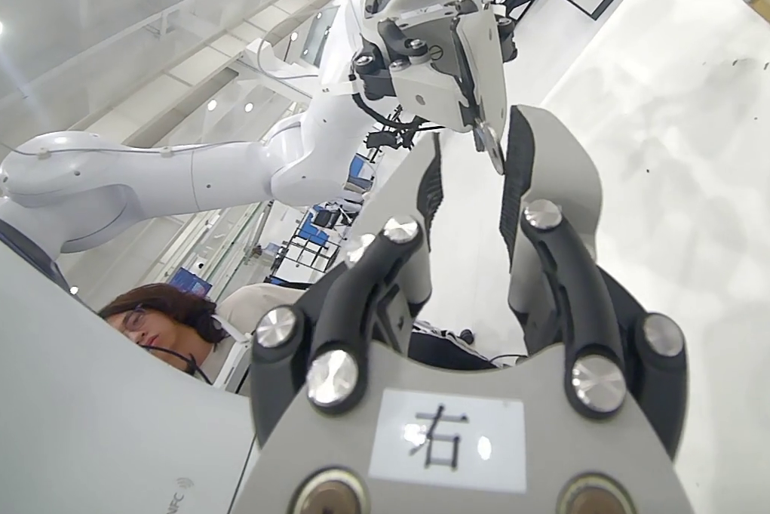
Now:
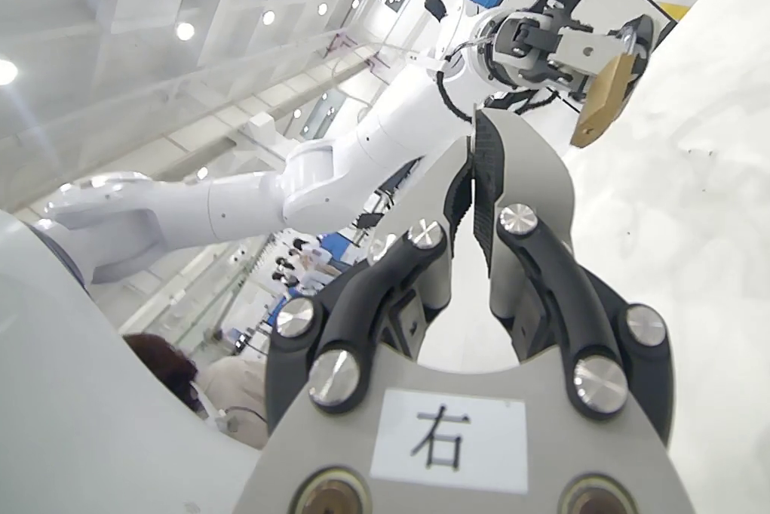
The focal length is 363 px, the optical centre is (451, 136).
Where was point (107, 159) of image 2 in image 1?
[116, 101]
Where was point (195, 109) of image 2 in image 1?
[190, 42]
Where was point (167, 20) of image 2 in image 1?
out of view
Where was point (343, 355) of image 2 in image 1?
on the gripper
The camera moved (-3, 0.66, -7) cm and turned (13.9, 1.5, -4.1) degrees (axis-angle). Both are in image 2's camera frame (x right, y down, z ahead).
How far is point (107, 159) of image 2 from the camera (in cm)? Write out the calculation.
In image 1: (116, 101)
Lens distortion: too large to triangulate
Estimated depth ≈ 384.0 cm
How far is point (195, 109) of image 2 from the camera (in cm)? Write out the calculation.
In image 1: (190, 42)
Lens distortion: too large to triangulate
Estimated depth ≈ 467.3 cm
